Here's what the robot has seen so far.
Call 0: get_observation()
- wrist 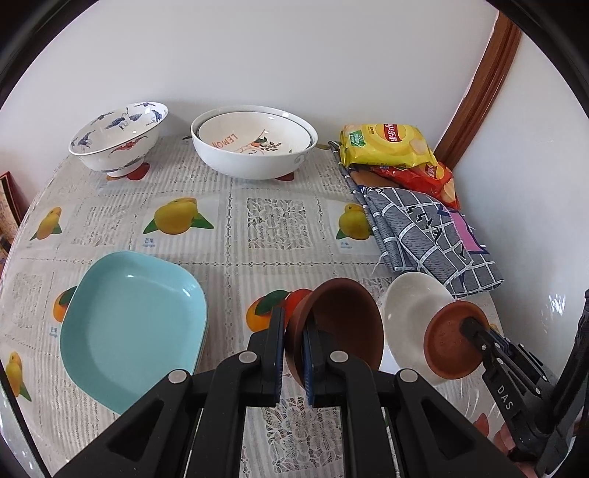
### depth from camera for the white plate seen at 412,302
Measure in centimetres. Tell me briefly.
Close to 22.6cm.

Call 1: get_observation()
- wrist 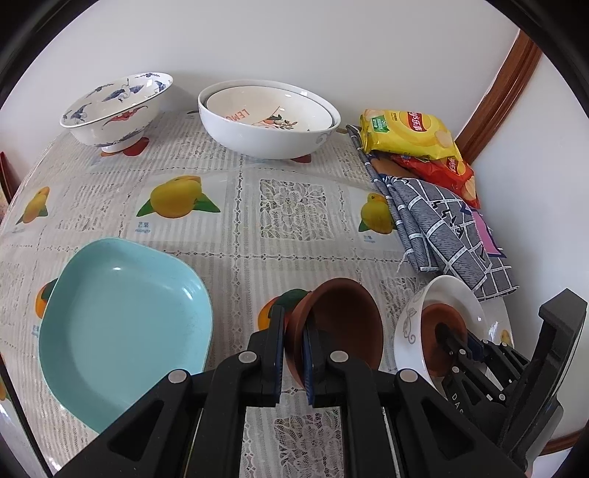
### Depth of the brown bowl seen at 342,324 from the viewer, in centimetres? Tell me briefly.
13.8cm or so.

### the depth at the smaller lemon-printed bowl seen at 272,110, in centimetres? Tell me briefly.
32.2cm.

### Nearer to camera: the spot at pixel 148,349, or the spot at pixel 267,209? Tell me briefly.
Going with the spot at pixel 148,349.

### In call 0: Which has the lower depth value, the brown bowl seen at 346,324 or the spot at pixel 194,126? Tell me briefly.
The brown bowl seen at 346,324, it seems.

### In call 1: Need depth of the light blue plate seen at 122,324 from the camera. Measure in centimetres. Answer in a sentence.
The camera is 13.7cm from the light blue plate seen at 122,324.

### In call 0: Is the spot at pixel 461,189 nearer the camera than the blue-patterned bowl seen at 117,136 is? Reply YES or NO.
NO.

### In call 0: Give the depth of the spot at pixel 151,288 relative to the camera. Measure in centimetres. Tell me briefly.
19.1cm from the camera.

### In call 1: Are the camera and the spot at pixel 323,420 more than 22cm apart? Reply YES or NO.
NO.

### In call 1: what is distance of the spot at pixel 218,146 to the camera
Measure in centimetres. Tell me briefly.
Close to 27.7cm.

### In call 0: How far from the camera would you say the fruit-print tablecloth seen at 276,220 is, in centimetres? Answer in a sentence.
I'd say 29.1cm.

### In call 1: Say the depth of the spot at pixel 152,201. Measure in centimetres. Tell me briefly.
Roughly 20.1cm from the viewpoint.

